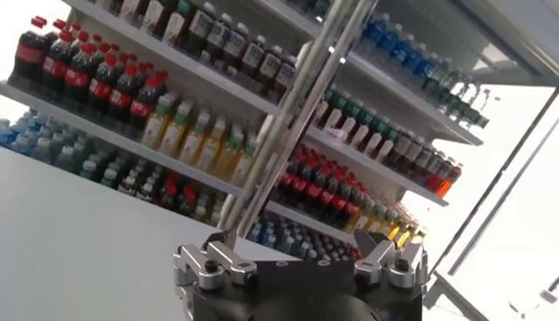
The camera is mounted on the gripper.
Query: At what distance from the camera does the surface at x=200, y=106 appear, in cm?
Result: 121.3 centimetres
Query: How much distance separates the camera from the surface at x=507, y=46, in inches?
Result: 49.5 inches
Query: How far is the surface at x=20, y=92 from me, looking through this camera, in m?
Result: 0.915 metres
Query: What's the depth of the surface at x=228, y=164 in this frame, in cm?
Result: 115.1 centimetres
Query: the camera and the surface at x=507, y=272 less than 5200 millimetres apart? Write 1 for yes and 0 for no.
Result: 1
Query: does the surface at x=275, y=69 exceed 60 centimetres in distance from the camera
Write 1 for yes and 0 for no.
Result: 1
